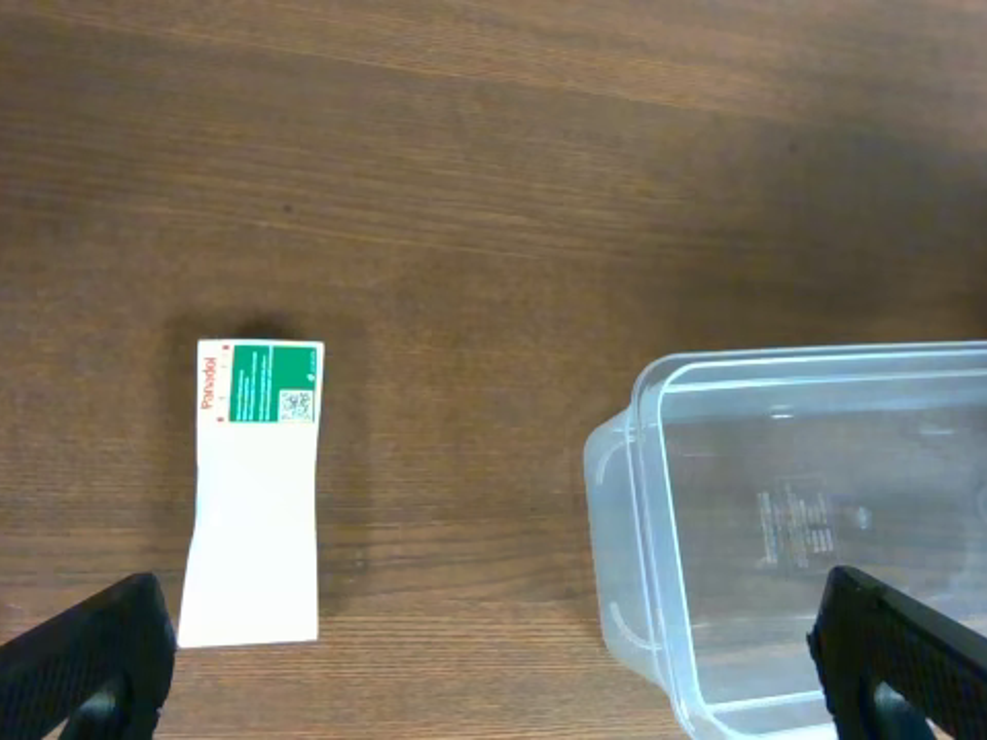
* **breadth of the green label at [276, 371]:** 1.3 in
